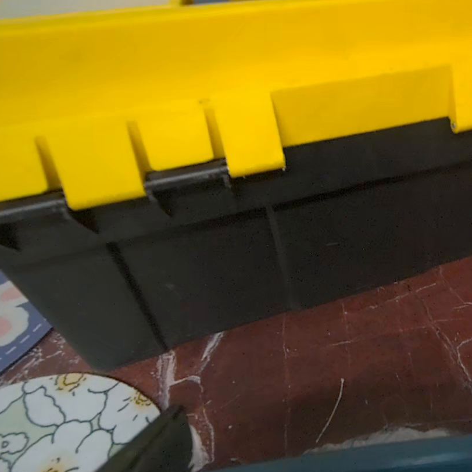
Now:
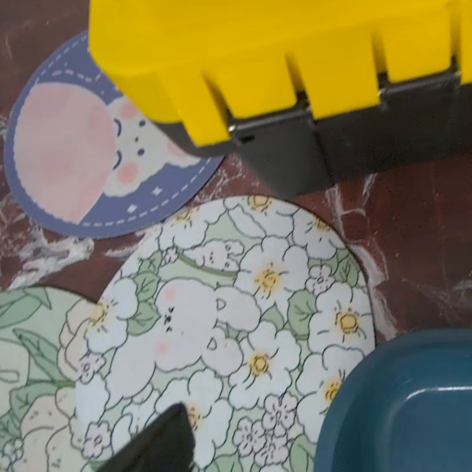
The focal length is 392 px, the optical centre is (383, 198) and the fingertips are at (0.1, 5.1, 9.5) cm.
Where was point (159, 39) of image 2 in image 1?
out of view
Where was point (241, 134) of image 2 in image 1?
out of view
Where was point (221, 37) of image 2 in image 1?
out of view
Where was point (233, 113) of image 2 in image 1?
out of view
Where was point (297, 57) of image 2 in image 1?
[48, 143]
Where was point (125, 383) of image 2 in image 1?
out of view
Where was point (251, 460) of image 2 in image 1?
out of view
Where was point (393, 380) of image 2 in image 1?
out of view
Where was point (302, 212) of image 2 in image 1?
[121, 387]
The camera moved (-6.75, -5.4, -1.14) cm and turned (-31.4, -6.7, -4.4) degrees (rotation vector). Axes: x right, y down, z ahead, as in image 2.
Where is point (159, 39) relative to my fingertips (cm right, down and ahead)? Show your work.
Match in image 1: out of view, so can't triangulate
Depth by eye ≈ 12.0 cm
Right of the camera ≈ -6.9 cm
Down from the camera ≈ -4.5 cm
Offset = (right, down, depth) - fingertips = (-6.9, -4.5, 12.0) - (0.1, 5.1, 9.5) = (-7.0, -9.6, 2.5) cm
Between the fingers? no
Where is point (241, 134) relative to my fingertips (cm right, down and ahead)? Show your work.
Match in image 1: out of view, so can't triangulate
Depth by eye ≈ 14.0 cm
Right of the camera ≈ -5.1 cm
Down from the camera ≈ -2.1 cm
Offset = (right, down, depth) - fingertips = (-5.1, -2.1, 14.0) - (0.1, 5.1, 9.5) = (-5.2, -7.2, 4.5) cm
Between the fingers? no
